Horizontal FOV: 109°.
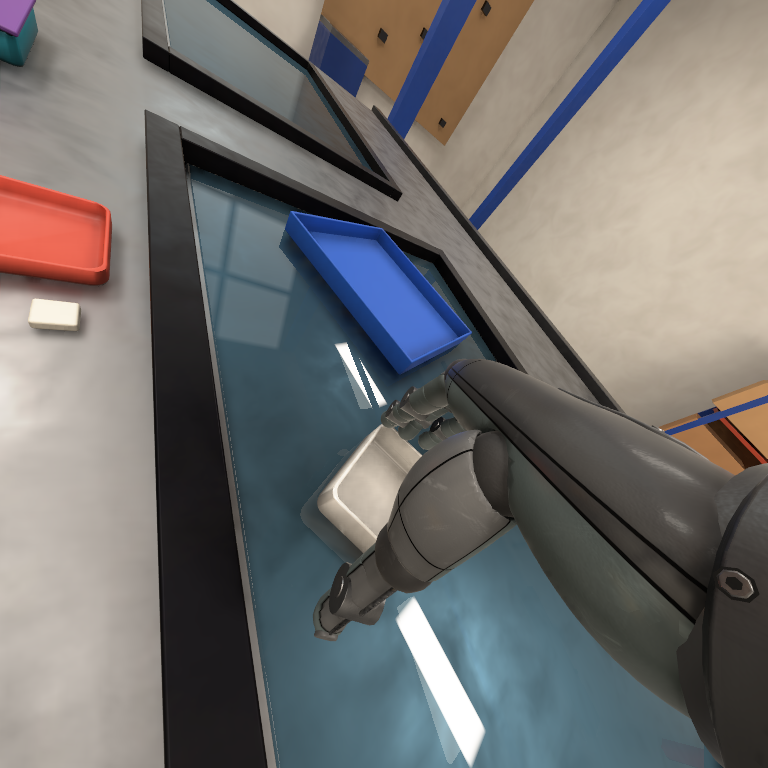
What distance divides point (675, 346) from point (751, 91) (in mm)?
2945

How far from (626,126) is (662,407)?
4.106m

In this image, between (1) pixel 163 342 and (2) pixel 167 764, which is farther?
(1) pixel 163 342

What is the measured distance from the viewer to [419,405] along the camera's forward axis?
17.7cm

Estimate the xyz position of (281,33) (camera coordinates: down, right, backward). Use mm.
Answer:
(-4049, -1184, -3118)

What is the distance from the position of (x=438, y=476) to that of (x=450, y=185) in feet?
22.601

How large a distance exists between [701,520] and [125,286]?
34.6 centimetres

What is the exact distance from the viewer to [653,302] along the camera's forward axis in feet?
12.397

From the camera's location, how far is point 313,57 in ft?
10.599

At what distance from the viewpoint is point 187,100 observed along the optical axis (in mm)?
467

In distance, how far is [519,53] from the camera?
4078 millimetres

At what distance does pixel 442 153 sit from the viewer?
4.900 meters

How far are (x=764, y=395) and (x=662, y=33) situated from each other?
5.037 meters

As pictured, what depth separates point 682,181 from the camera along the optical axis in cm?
354.5

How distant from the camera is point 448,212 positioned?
4.013 feet

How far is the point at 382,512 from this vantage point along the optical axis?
9.32 inches

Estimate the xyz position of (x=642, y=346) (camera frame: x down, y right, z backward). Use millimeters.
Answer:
(-538, 3711, -3875)

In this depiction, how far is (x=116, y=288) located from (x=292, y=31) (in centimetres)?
502.8

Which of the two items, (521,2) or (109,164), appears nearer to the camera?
(109,164)

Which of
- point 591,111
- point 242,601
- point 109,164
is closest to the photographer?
point 242,601

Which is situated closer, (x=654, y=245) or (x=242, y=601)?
(x=242, y=601)

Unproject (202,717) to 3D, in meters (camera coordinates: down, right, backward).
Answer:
(0.144, -0.078, -0.117)

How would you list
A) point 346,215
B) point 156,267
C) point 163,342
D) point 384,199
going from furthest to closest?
point 384,199
point 346,215
point 156,267
point 163,342
